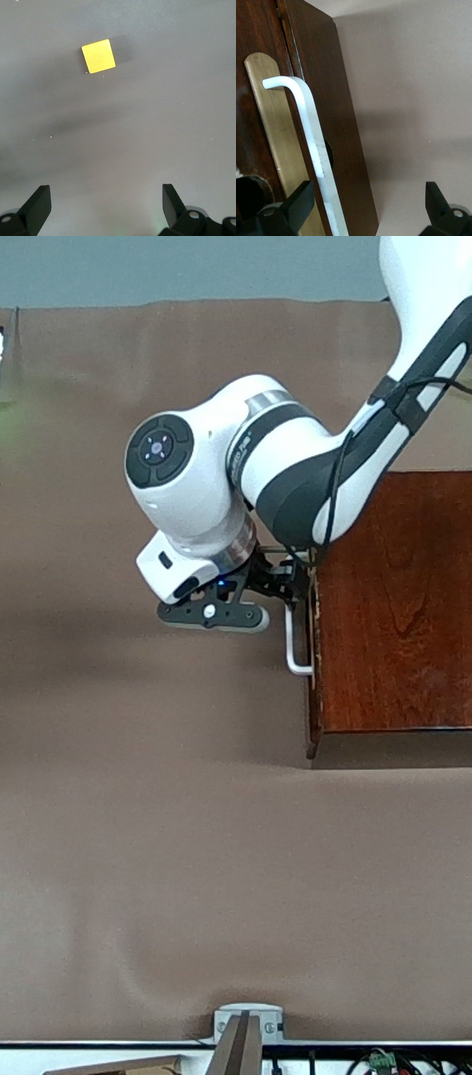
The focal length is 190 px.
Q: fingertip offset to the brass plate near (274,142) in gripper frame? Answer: left 69 mm, up 47 mm, back 20 mm
